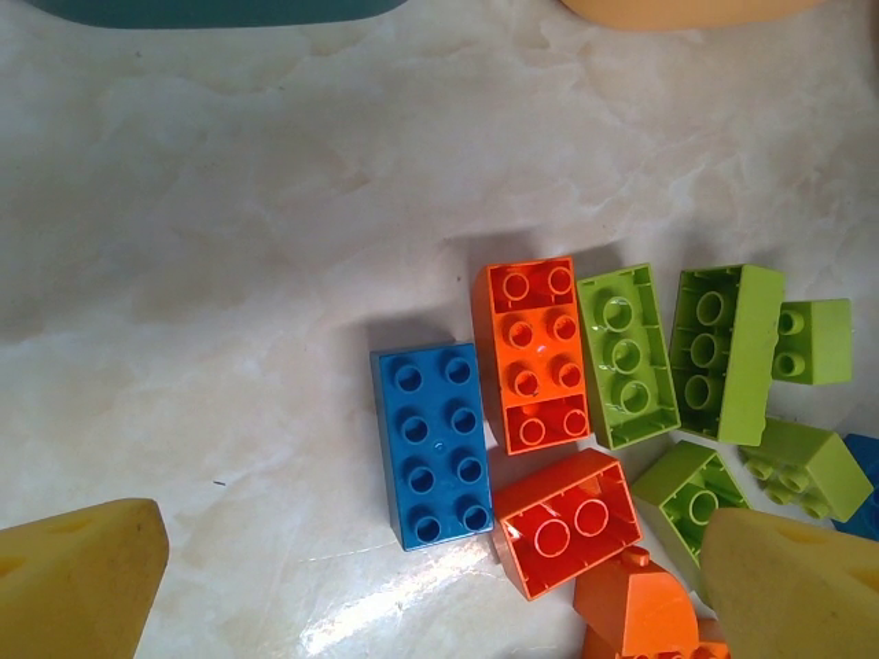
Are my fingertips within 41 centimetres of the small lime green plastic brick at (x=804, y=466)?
Yep.
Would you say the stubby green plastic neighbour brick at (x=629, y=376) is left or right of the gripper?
Right.
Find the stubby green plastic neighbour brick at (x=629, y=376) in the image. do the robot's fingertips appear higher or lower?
Lower.
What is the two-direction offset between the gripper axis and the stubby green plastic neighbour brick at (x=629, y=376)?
Right: 7.4 centimetres; down: 3.2 centimetres.
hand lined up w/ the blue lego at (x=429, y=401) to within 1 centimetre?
Nope.
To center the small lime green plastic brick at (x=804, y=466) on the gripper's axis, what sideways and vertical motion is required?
Right: 13.8 centimetres; down: 6.0 centimetres.
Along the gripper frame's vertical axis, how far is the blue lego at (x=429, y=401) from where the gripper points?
Down: 2.3 centimetres.
